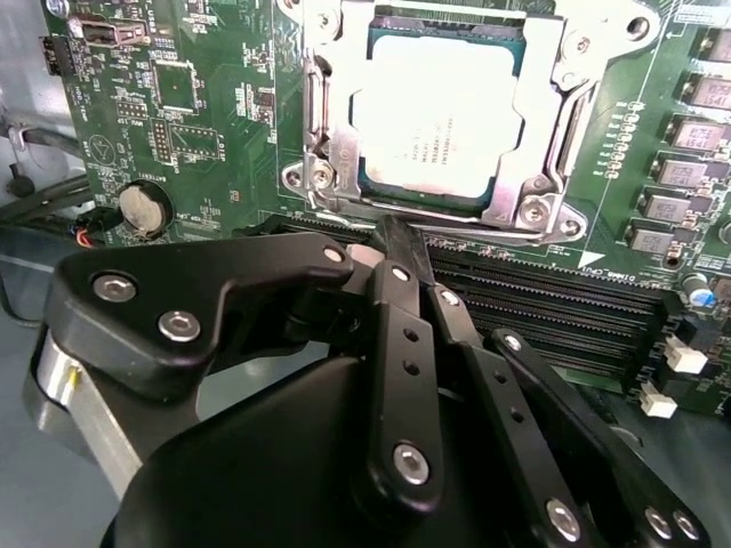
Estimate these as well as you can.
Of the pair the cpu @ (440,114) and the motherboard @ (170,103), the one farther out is the motherboard.
